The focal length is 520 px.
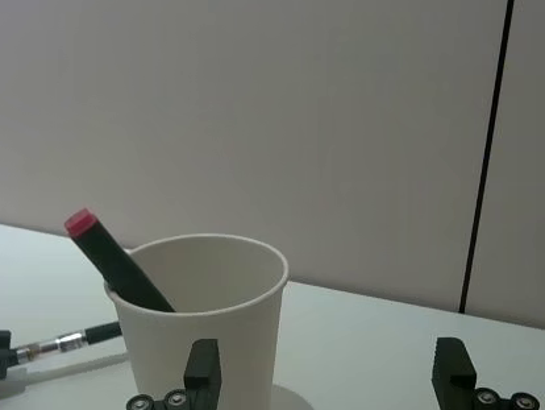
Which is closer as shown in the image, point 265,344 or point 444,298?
point 265,344

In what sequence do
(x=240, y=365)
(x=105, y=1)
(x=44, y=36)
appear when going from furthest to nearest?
(x=44, y=36) → (x=105, y=1) → (x=240, y=365)

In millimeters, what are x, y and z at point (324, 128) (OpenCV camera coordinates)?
(43, -62, 428)

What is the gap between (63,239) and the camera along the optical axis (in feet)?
1.880

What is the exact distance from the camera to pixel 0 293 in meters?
0.461

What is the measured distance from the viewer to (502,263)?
1.330 feet

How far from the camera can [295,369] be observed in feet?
1.171

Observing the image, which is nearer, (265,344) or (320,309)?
(265,344)

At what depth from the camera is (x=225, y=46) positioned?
439mm

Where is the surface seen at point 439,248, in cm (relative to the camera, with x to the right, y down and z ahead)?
(13.9, 3.6, 42.3)

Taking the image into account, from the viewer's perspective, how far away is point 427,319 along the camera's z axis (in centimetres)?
41.8

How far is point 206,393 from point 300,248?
32.7 centimetres

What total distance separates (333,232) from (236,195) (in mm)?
97

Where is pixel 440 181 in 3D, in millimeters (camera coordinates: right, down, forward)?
(133, -18, 405)

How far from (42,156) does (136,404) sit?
0.471 m

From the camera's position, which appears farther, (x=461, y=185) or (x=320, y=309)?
(x=320, y=309)

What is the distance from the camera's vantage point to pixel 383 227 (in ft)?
1.430

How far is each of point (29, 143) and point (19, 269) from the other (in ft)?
0.454

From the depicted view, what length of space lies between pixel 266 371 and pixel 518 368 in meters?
0.209

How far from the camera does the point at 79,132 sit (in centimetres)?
52.8

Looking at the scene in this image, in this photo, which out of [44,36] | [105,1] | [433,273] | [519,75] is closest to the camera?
[519,75]

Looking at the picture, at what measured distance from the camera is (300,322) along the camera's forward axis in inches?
16.34

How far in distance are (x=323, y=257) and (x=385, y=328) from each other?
0.302 feet
